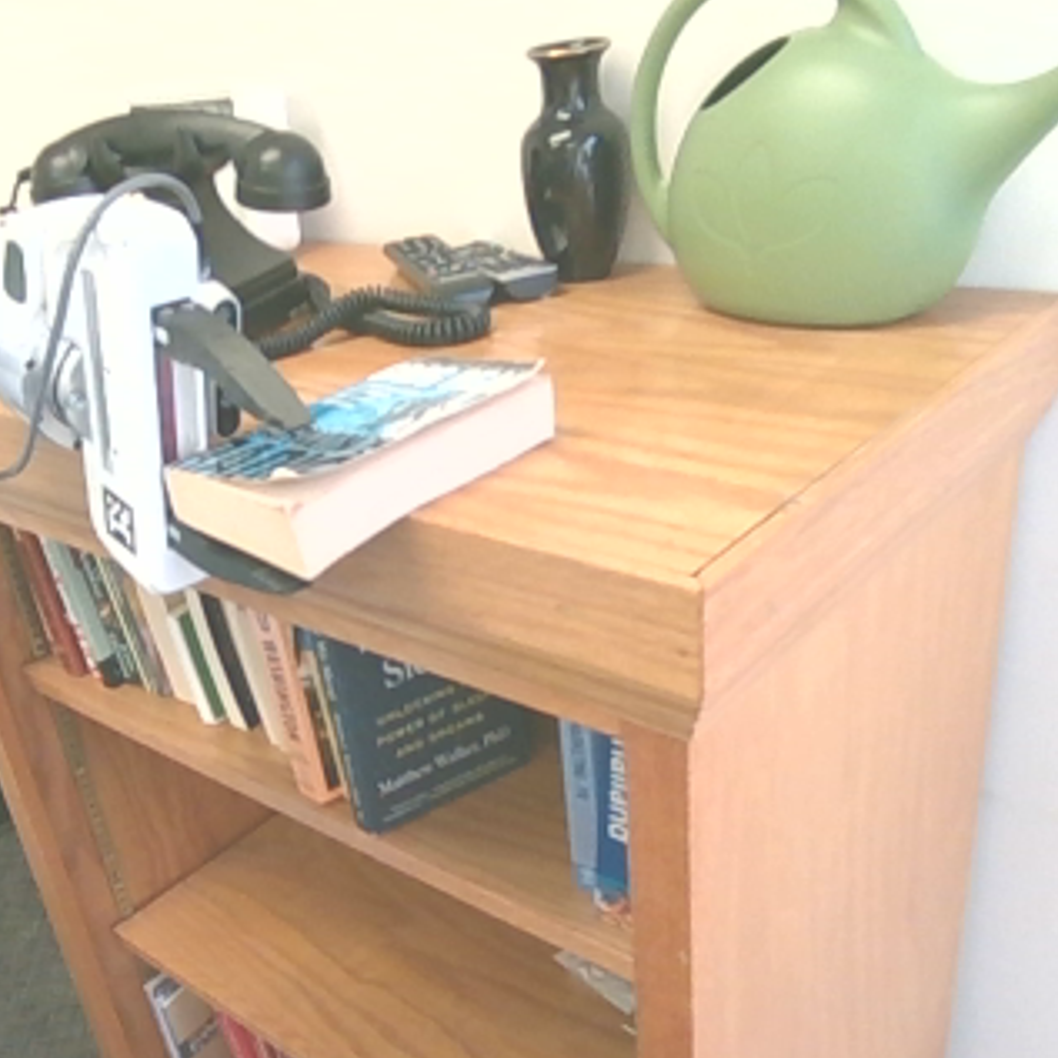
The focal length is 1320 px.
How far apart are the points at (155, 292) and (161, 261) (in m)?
0.01
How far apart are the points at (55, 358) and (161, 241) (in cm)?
10.8
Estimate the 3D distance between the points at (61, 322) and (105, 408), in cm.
4.7
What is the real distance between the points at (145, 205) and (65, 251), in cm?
4.7
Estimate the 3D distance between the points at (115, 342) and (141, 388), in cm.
2.6
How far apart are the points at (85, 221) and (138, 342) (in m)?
0.06
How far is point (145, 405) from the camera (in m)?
0.64
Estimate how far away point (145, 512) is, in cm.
68.3
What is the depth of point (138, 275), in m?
0.60
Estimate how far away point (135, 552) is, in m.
0.71
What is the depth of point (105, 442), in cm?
69.4
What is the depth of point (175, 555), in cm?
69.8
